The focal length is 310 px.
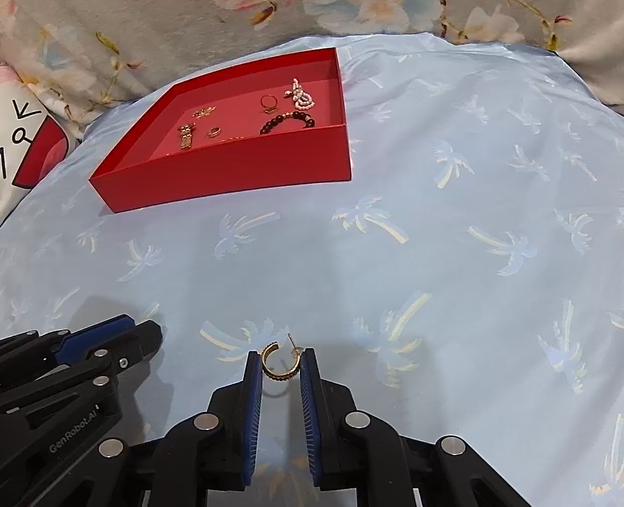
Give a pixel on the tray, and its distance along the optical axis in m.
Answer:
(230, 173), 0.236 m

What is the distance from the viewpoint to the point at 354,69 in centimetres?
36.9

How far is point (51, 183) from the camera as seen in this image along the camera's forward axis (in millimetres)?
395

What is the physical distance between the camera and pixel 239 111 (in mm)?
366

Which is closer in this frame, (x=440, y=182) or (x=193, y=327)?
(x=193, y=327)

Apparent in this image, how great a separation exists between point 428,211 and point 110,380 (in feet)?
0.685

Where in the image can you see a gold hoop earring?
(278, 364)

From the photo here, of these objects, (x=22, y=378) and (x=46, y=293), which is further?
(x=46, y=293)

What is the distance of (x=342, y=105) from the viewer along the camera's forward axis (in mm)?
222

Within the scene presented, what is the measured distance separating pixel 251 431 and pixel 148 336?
107 mm

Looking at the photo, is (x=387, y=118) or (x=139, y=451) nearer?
(x=139, y=451)

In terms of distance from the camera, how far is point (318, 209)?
0.729 ft

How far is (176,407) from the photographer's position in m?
0.138

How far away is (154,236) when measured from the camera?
23.4cm

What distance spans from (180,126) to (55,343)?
0.344m

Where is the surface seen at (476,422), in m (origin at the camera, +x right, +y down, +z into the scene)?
(0.078, 0.074, 0.113)

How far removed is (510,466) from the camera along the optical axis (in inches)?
3.73

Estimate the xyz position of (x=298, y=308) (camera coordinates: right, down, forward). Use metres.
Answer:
(-0.008, 0.030, 0.171)

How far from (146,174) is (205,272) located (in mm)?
115
